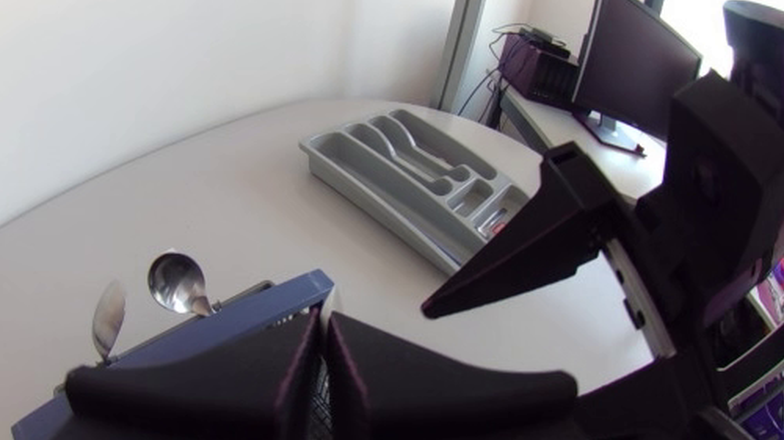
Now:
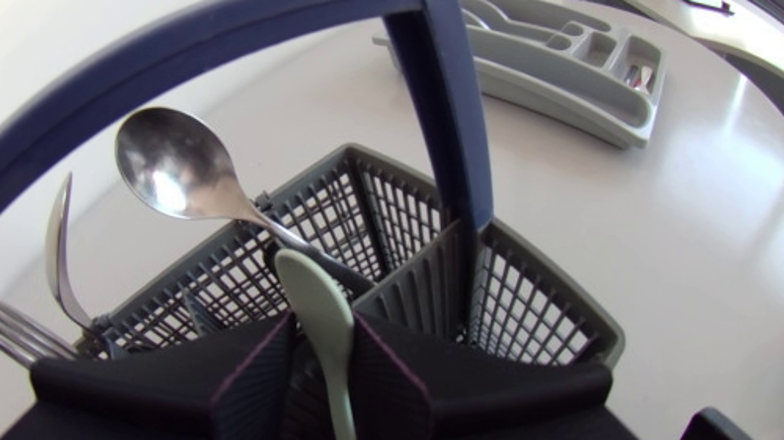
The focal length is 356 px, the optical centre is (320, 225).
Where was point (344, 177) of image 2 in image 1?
[259, 297]
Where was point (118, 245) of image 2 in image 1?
[61, 263]
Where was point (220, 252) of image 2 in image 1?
[188, 329]
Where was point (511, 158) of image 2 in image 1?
[369, 276]
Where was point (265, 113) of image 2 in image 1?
[197, 179]
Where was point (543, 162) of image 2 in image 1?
[391, 283]
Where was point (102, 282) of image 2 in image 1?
[48, 294]
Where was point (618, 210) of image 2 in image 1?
[434, 328]
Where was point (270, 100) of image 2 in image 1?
[202, 167]
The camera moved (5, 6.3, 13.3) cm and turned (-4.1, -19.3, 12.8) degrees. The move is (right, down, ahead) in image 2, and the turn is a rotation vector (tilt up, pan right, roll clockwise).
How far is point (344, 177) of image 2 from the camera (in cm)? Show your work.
Same point in image 1: (259, 297)
Lens distortion: small
With the camera's turn undone = (259, 297) rotated by (4.1, 19.3, -12.8) degrees = (394, 269)
Shift in y = 269 - 177 = 92 px
Pixels from centre = 269 - 225 = 44 px
Depth = (focal length × move down - pixels from centre × move ahead) / shift = (356 × 6.3 - 44 × 13.3) / 92 = (2242.8 - 585.2) / 92 = 1657.6 / 92 = 18.0 cm
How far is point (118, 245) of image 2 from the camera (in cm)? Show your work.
Same point in image 1: (61, 263)
Lens distortion: too large to triangulate
Estimated depth ≈ 39.7 cm
